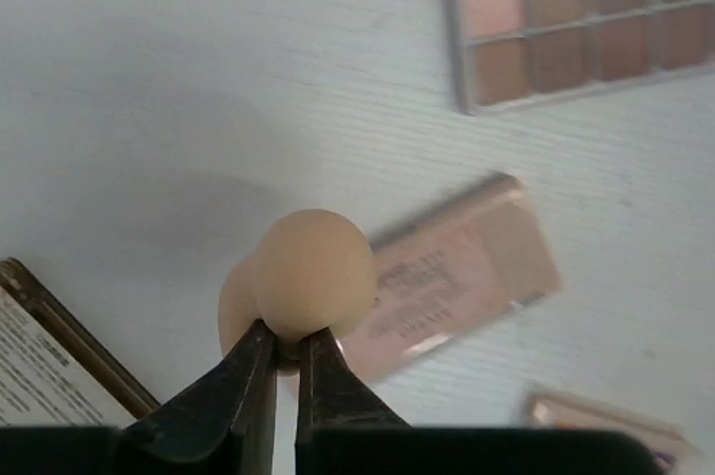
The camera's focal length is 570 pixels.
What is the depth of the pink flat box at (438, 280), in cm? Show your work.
Real size ~ 4.7 cm
Edge pixels: (407, 219), (465, 333)
Apparent size = sqrt((465 - 407)**2 + (333 - 219)**2) = 128 px
Distance = focal length * real size / apparent size = 570 * 4.7 / 128 = 20.9 cm
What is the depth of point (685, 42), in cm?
18.9
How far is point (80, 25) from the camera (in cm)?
18.1
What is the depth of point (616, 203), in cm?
20.6
